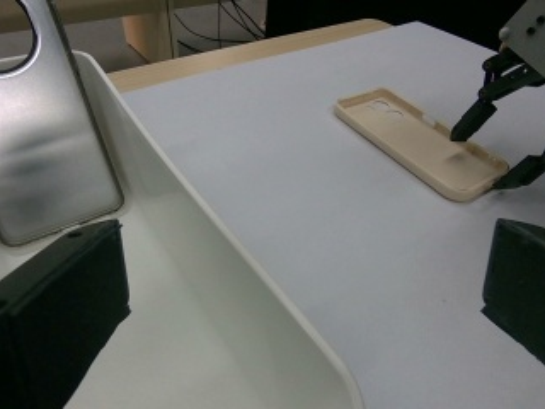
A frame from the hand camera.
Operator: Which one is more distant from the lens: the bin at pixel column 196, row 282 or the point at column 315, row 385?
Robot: the bin at pixel column 196, row 282
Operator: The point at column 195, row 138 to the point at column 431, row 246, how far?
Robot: around 22 cm
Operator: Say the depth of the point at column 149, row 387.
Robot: around 19 cm
